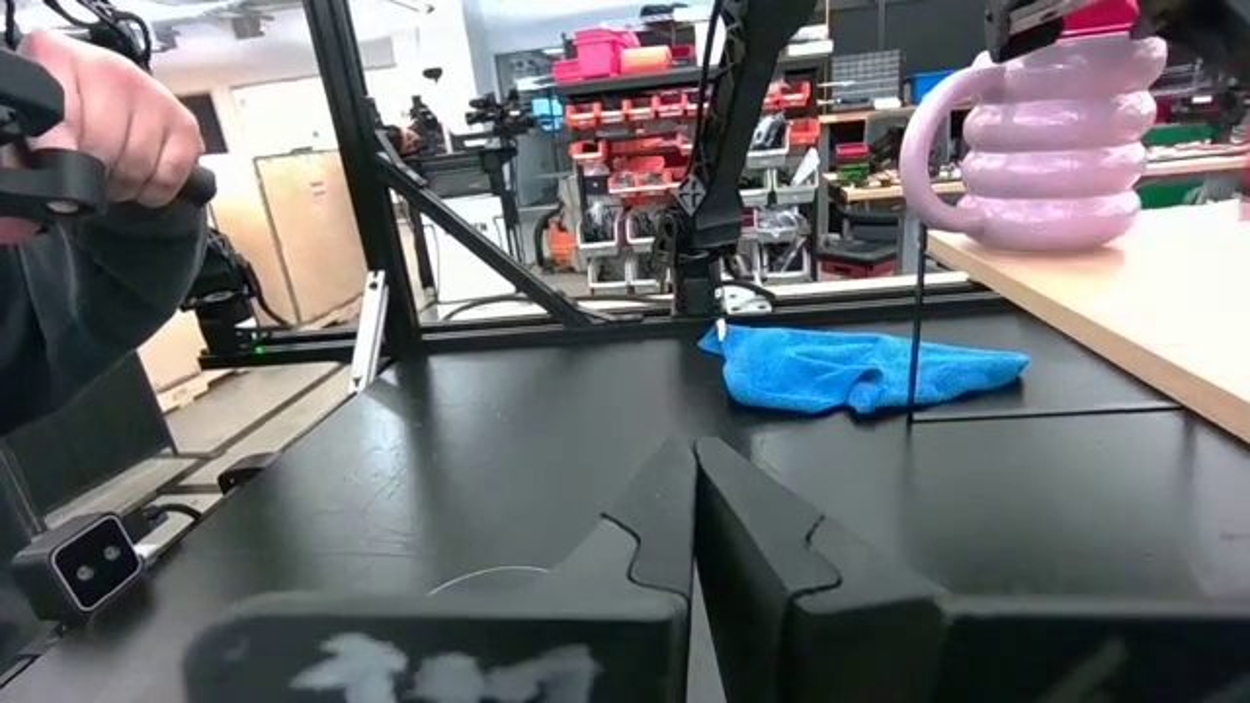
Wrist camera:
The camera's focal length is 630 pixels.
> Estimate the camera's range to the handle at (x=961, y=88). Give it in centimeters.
32.1 centimeters
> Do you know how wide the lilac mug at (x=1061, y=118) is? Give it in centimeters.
11.5 centimeters
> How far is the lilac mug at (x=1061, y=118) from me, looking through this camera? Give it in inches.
12.1 inches
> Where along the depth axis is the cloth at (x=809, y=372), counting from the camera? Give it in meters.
0.546 meters
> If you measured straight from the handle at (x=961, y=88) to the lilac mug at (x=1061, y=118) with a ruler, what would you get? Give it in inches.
1.9 inches
